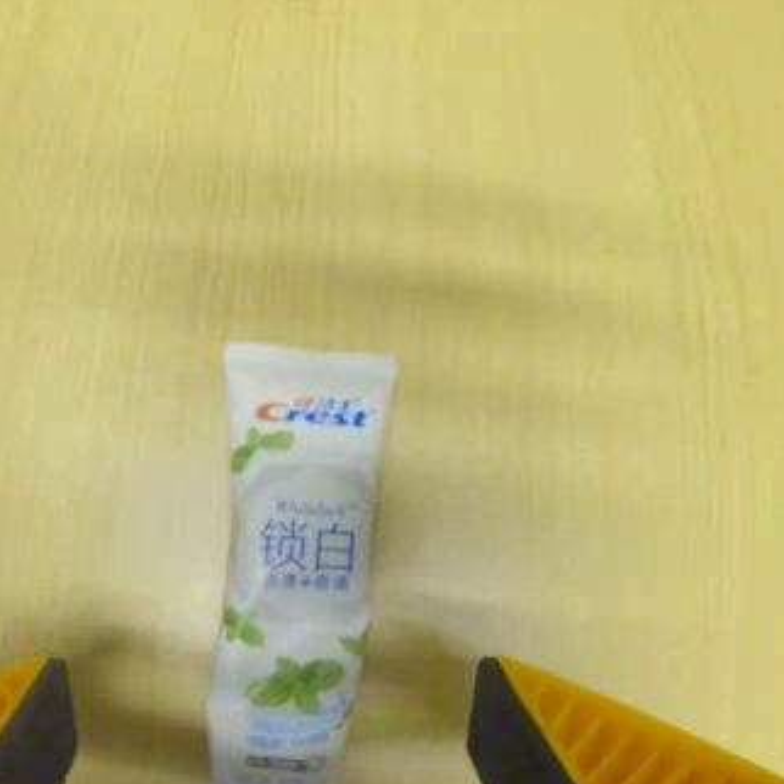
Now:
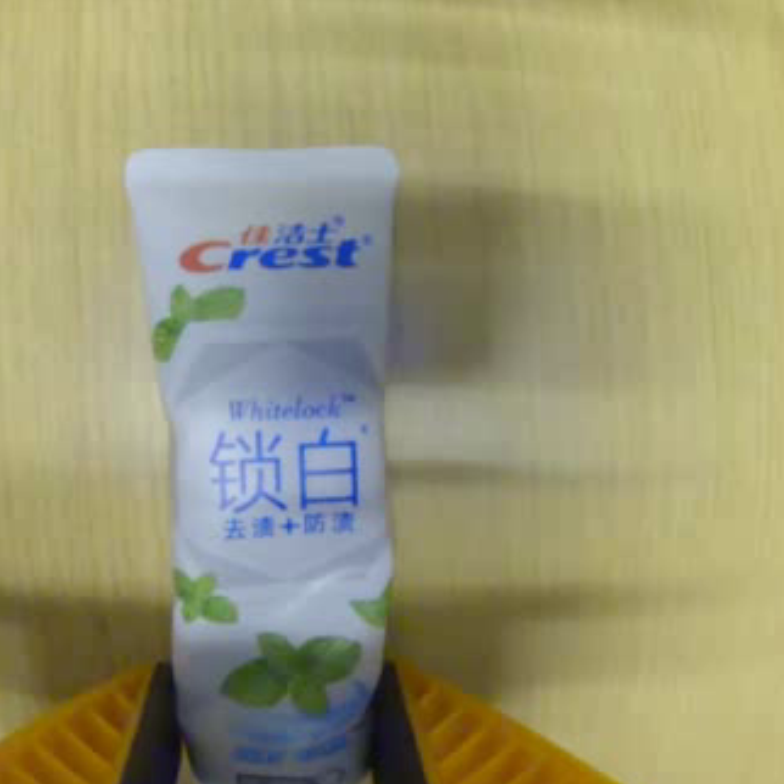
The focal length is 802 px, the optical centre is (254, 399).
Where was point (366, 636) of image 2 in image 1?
[348, 662]
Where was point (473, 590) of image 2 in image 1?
[418, 659]
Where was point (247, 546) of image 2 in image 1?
[277, 593]
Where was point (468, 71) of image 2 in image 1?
[456, 312]
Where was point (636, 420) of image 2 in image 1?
[544, 550]
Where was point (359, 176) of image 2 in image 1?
[374, 373]
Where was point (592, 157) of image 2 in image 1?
[531, 373]
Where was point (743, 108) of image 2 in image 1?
[647, 342]
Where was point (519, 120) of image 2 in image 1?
[485, 346]
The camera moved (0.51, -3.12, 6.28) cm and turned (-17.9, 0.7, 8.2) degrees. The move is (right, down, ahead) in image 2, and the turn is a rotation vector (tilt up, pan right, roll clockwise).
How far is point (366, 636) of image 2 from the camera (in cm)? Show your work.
Same point in image 1: (348, 662)
Lens distortion: too large to triangulate
Estimated depth ≈ 12.1 cm
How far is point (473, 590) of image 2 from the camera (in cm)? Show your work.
Same point in image 1: (418, 659)
Lens distortion: too large to triangulate
Estimated depth ≈ 13.0 cm
